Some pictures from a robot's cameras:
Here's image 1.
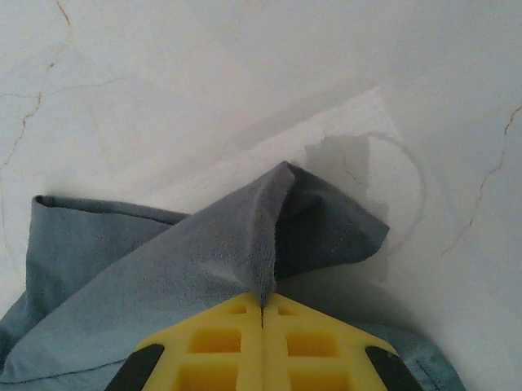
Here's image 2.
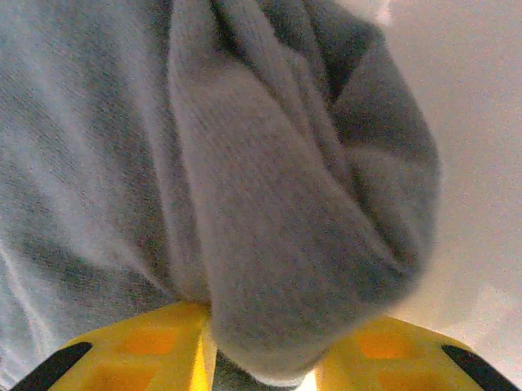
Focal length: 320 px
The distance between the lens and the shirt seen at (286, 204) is 6.0cm.
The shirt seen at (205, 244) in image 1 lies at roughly 13.3cm from the camera.
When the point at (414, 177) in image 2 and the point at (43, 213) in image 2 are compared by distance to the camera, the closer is the point at (414, 177) in image 2.
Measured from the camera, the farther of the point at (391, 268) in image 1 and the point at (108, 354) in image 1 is the point at (108, 354) in image 1.
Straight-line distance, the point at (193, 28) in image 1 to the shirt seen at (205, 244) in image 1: 10.7cm.
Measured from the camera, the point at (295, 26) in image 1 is 14.6cm away.
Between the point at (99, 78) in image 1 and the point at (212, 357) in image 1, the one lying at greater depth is the point at (99, 78) in image 1.
